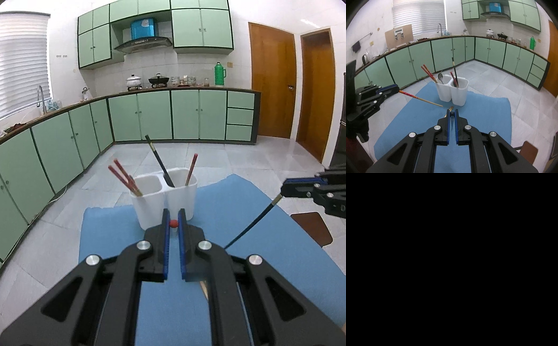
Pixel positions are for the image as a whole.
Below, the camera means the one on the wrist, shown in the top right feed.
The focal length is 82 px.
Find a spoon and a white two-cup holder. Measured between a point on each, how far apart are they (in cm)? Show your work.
Spoon: at (440, 78), depth ≈ 39.2 cm
White two-cup holder: at (453, 93), depth ≈ 36.0 cm
Offset in the image plane ≈ 9.6 cm
Depth offset = 39.2 - 36.0 = 3.2 cm
Total distance = sqrt(offset in the image plane^2 + depth offset^2) = sqrt(9.6^2 + 3.2^2) = 10.1 cm
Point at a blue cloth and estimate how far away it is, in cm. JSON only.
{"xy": [485, 113], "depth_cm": 35.9}
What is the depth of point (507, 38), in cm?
143.3
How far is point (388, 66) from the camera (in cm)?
102.3
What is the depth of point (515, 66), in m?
1.434
